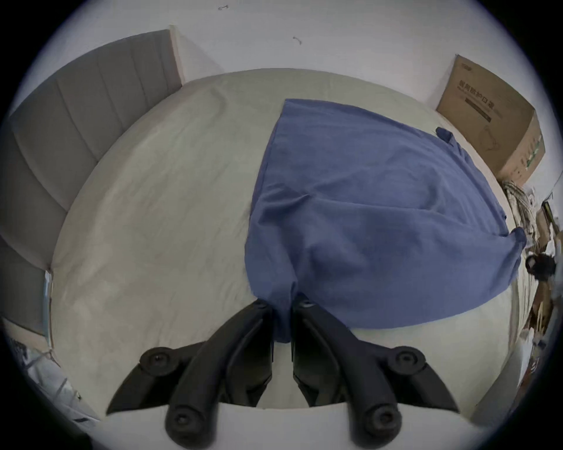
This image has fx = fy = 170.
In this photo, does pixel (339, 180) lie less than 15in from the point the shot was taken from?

yes

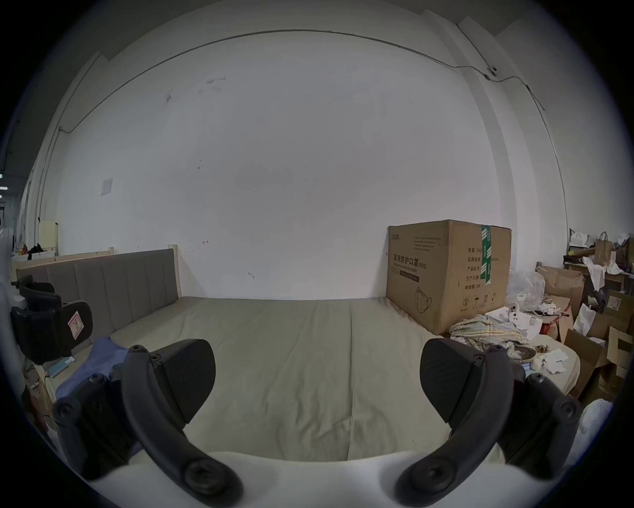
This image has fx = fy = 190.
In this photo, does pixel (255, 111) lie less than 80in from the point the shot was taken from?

yes

